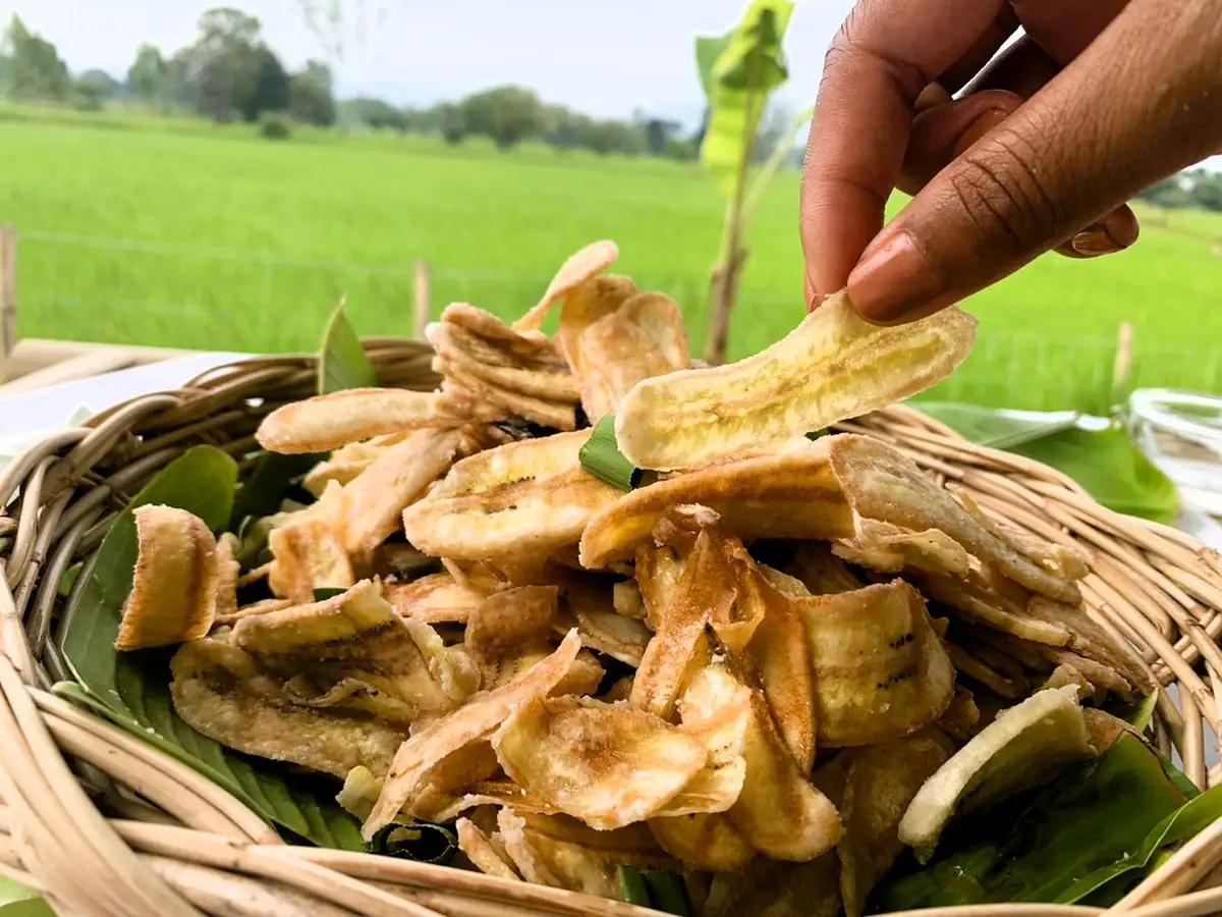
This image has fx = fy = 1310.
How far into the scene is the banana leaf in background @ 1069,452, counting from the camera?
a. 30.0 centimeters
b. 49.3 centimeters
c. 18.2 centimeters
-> b. 49.3 centimeters
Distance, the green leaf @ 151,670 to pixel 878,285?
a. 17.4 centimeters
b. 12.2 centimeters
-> a. 17.4 centimeters
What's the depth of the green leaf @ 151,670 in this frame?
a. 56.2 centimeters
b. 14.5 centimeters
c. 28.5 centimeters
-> c. 28.5 centimeters
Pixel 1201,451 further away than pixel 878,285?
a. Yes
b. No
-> a. Yes
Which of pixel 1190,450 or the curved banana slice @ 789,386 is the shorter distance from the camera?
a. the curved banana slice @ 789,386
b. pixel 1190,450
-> a. the curved banana slice @ 789,386
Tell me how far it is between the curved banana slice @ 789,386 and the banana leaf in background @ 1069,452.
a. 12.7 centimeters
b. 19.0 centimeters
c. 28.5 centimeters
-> c. 28.5 centimeters
